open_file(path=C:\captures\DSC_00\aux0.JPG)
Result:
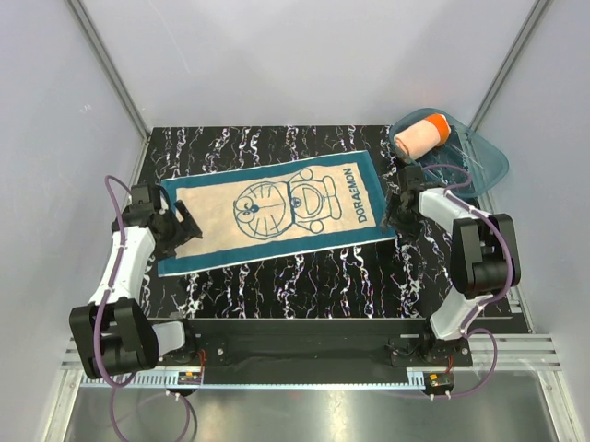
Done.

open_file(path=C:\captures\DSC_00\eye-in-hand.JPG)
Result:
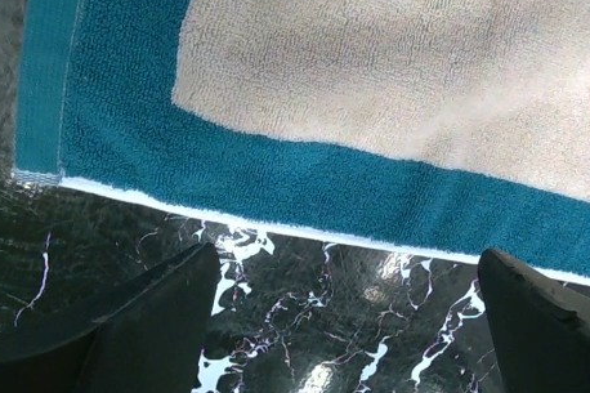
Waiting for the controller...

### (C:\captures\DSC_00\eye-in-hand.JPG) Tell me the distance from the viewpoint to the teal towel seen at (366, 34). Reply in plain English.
Looks like 21.2 cm.

